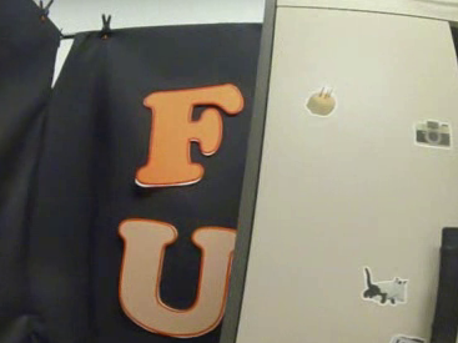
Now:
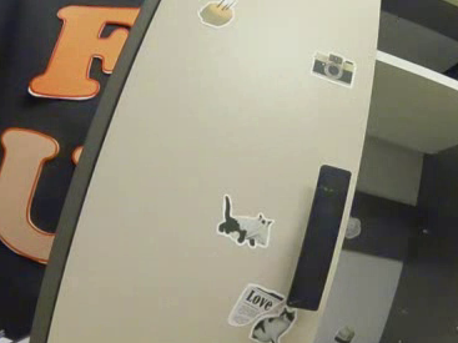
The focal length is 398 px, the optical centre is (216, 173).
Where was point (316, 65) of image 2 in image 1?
[418, 135]
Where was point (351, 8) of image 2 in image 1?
[433, 69]
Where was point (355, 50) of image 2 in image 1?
[446, 111]
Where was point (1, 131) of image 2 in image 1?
[117, 224]
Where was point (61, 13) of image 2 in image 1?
[147, 101]
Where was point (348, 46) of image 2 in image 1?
[440, 108]
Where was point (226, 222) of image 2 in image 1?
[369, 289]
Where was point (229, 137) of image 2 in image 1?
[358, 215]
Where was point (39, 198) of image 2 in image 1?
[166, 281]
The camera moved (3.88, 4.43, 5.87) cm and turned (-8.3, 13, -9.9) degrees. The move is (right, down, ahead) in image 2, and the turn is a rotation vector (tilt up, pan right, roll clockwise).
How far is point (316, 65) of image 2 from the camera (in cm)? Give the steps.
In image 1: (418, 135)
Lens distortion: too large to triangulate
Depth ~ 39.0 cm
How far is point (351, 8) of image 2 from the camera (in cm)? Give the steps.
In image 1: (433, 69)
Lens distortion: too large to triangulate
Depth ~ 41.2 cm
